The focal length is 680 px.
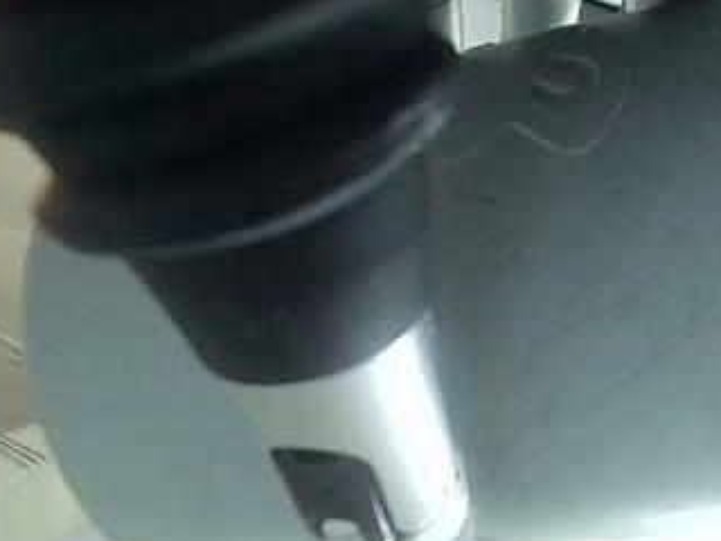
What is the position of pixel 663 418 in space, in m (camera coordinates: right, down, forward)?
(0.040, 0.019, 0.085)

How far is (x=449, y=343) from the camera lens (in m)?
0.094

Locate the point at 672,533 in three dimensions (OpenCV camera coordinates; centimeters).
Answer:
(4.8, 4.0, 9.6)

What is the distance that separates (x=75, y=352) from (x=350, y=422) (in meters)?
0.058

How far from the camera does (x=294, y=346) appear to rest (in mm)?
64

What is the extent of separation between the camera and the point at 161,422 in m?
0.107

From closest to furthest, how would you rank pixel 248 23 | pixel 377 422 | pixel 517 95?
pixel 248 23, pixel 377 422, pixel 517 95

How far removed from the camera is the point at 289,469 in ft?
0.260

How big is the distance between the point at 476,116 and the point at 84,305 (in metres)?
0.066

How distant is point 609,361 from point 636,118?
3.2 centimetres

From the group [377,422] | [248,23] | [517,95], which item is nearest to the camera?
[248,23]

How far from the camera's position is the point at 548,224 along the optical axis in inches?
3.51

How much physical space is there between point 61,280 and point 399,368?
0.068 metres

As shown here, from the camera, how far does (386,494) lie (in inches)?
3.16

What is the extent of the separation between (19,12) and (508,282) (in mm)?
61

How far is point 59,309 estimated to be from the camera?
114 millimetres

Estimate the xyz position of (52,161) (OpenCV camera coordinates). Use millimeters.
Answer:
(-22, -8, 56)

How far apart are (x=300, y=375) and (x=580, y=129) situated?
51mm

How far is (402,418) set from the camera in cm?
7.4

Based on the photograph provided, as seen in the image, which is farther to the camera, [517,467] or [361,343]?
[517,467]

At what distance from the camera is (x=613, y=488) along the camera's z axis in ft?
0.296

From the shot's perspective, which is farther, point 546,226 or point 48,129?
point 546,226

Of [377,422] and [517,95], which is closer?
[377,422]
